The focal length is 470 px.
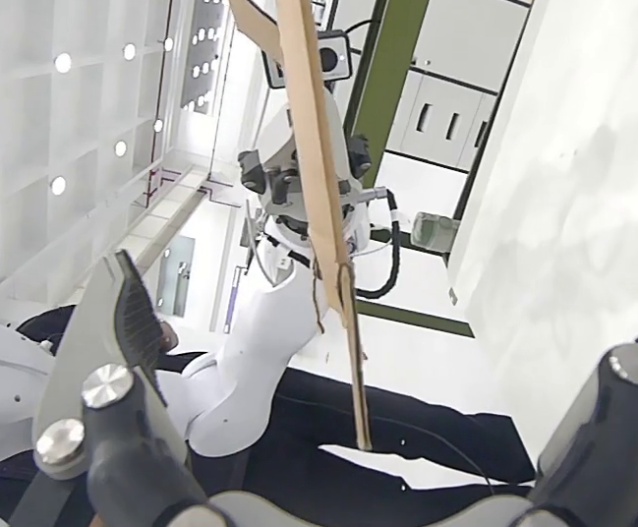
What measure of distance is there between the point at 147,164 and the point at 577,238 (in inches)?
298.22

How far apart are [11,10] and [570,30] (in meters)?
6.526

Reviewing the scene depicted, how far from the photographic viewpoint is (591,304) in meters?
0.357

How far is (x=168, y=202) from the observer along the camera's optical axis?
6.940 metres

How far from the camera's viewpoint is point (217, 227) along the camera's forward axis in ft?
22.393

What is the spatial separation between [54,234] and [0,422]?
267.21 inches

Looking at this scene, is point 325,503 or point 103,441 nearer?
point 103,441

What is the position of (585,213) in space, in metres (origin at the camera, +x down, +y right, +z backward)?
(-0.042, 0.227, -0.380)

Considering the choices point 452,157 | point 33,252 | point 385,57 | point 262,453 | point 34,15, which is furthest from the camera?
point 33,252

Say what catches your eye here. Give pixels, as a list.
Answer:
- carton [302, 96]

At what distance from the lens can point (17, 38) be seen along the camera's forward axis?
5.379 meters

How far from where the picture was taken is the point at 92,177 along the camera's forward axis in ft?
22.460

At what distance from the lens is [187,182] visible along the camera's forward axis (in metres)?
6.953

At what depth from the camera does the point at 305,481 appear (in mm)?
975

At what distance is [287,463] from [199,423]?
0.460 m

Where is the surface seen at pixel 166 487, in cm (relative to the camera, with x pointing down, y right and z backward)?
(3.2, -2.2, -7.3)

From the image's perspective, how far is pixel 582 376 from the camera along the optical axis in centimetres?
35.7
